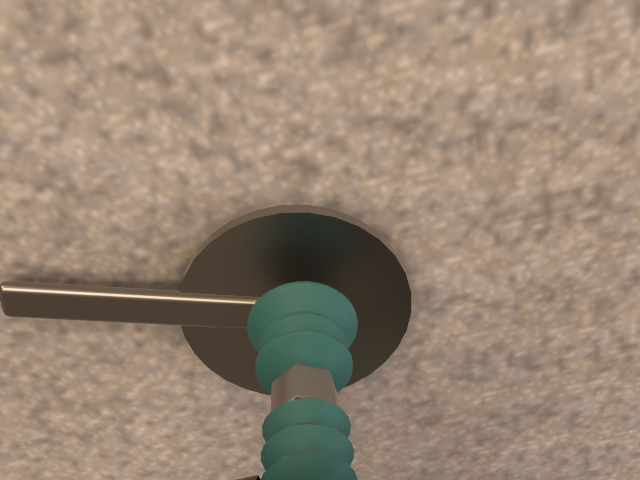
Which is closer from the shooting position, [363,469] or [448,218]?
[448,218]

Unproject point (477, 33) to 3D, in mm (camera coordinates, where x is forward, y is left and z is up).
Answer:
(111, -32, 42)

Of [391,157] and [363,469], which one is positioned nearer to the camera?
[391,157]

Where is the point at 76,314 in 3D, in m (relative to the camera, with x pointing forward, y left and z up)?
(0.135, 0.060, -0.018)

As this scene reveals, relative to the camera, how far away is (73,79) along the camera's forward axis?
11.1cm

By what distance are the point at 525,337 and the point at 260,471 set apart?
9.5 centimetres

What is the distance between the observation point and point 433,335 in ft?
0.499

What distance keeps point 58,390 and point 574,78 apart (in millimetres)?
156

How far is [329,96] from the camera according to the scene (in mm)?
116

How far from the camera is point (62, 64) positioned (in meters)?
0.110

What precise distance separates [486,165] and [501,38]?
0.092 ft

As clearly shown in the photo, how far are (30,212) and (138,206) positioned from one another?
0.025m

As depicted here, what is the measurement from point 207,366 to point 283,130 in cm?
6.9

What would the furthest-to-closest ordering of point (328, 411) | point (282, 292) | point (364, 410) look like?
point (364, 410), point (282, 292), point (328, 411)

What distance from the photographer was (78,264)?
13.4cm

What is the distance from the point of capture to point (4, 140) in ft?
0.384

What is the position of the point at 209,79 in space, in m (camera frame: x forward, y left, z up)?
(0.113, 0.023, 0.033)

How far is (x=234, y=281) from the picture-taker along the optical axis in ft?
0.441

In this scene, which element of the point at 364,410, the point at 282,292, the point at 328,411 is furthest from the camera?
the point at 364,410

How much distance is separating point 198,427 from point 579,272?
0.118 meters

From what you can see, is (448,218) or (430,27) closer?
(430,27)

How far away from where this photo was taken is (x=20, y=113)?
0.375 feet

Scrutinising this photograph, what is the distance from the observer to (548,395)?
0.167m
